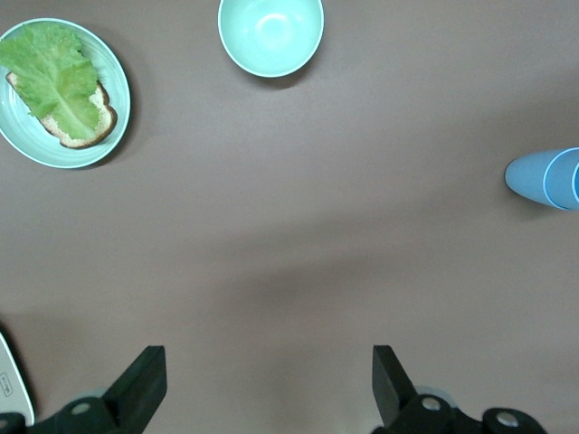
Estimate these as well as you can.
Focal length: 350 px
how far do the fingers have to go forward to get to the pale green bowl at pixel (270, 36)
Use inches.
approx. 13.6 inches
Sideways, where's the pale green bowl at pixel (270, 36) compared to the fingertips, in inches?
left 0.8 inches
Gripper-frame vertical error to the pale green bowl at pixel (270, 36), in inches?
up 11.3 inches
